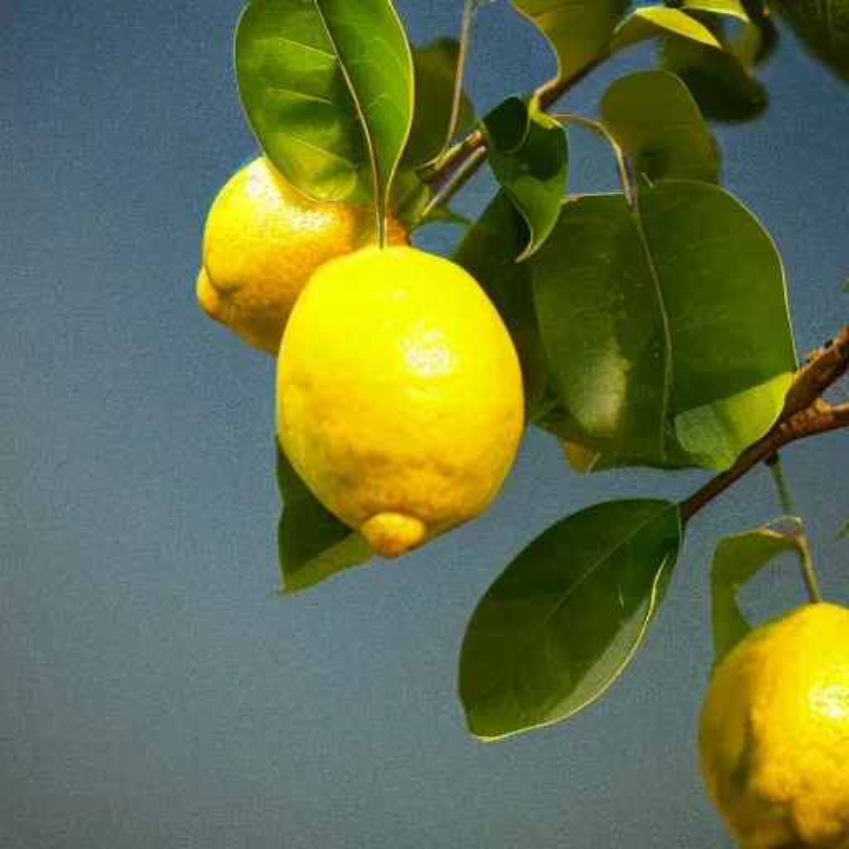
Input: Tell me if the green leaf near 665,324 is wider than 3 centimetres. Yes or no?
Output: Yes.
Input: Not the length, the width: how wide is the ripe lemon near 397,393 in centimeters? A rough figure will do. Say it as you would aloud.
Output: Six centimetres.
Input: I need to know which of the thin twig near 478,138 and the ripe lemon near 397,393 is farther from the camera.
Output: The thin twig.
